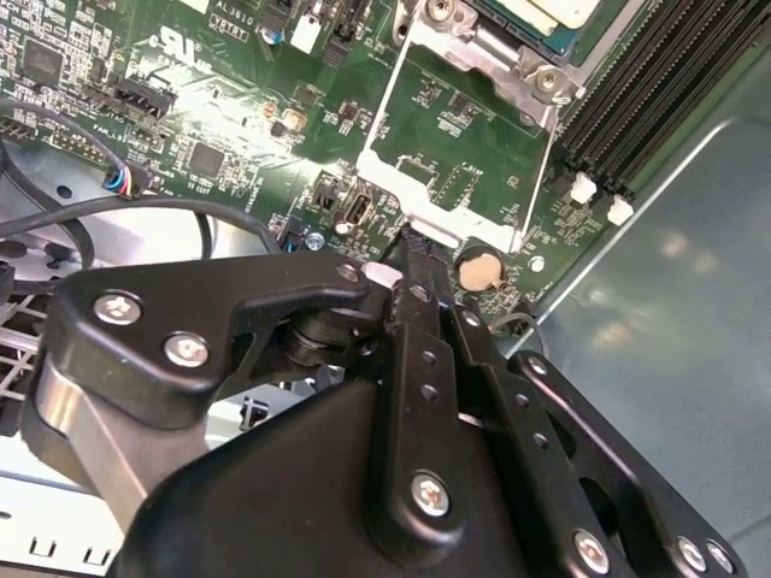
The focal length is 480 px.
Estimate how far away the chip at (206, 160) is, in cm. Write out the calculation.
Real span ≈ 1.1 cm
Endpoints: (192, 155), (221, 166)
Span in pixels = sqrt((221 - 192)^2 + (166 - 155)^2) = 31 px
Depth = focal length * real span / span in pixels = 480 * 1.1 / 31 = 17.0 cm
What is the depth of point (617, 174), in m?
0.193
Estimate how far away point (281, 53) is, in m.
0.162
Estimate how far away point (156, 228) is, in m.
0.209
